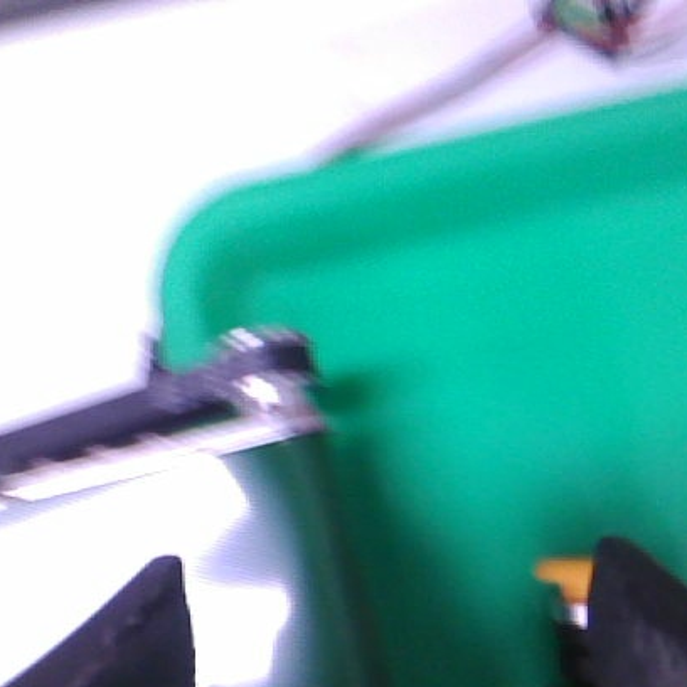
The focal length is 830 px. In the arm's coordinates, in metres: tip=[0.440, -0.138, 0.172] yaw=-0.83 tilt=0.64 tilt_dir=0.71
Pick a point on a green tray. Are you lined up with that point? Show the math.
Green tray: at (635, 320)
Where the gripper would land if lowered straight down: (389, 618)
Offset right in the picture ≈ 0.086 m
Offset up in the picture ≈ 0.097 m
Picture right, in the arm's axes = (cos(yaw), sin(yaw)) = (cos(-0.83), sin(-0.83)) = (0.675, -0.738)
Picture up, in the arm's axes = (-sin(yaw), cos(yaw)) = (0.738, 0.675)
Move = offset right × picture right + offset up × picture up = 0.086 × (0.675, -0.738) + 0.097 × (0.738, 0.675) = (0.130, 0.002) m
New position = tip + move = (0.440, -0.138) + (0.130, 0.002) = (0.570, -0.136) m
Distance to move = √(0.130² + 0.002²) = 0.130 m
Lined up (within 0.02 m)? 0.130 ≥ 0.02, so no
